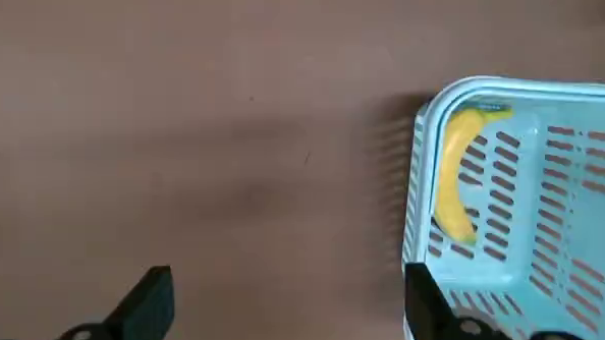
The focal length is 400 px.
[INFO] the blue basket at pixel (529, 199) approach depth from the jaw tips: 325 mm
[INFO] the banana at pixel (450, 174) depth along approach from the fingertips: 303 mm
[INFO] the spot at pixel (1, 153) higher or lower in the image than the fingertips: higher
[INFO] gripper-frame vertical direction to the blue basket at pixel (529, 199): down
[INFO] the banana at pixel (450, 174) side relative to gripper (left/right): right
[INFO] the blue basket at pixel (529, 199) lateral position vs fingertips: 274 mm to the right
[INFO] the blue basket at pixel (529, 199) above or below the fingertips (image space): above
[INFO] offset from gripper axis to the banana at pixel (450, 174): 167 mm to the right; 34 mm down
